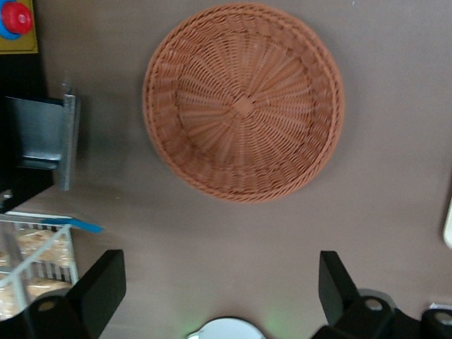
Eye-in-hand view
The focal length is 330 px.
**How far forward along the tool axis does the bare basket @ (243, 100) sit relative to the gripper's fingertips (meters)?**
0.366

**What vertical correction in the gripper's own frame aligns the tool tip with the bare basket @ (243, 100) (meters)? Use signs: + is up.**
0.068

